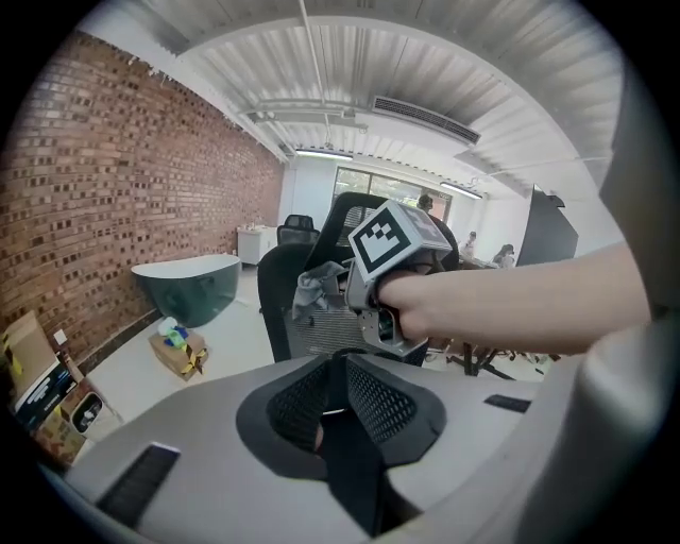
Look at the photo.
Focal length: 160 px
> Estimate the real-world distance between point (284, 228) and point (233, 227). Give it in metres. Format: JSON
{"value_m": 1.24}
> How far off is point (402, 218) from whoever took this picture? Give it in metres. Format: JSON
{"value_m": 0.14}
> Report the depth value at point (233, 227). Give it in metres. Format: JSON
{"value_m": 2.24}
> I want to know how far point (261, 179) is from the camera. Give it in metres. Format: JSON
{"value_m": 2.72}
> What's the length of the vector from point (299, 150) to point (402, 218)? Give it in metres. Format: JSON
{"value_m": 3.55}
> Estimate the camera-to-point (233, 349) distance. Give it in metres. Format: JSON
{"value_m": 1.10}
